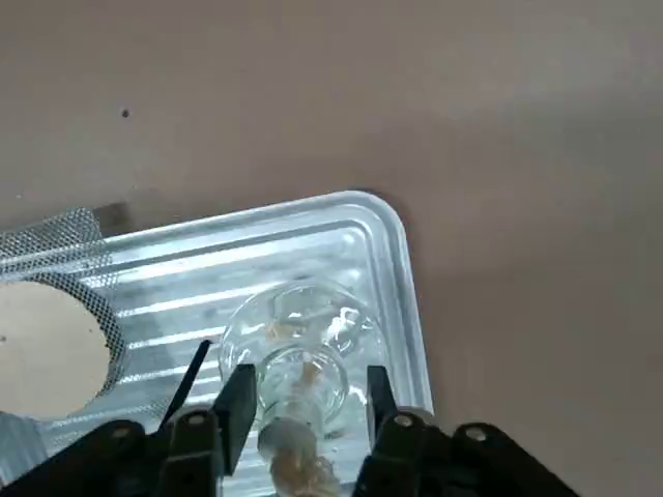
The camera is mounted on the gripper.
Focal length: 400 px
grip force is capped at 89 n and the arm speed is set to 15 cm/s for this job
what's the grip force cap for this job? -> the grip force is capped at 89 n.
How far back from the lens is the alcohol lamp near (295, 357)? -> Its depth is about 0.172 m.
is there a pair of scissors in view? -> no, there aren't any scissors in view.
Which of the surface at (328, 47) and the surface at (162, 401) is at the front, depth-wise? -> The surface at (328, 47), it seems.
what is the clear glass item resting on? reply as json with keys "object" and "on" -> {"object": "clear glass item", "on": "metal tray"}
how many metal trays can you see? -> there is one metal tray.
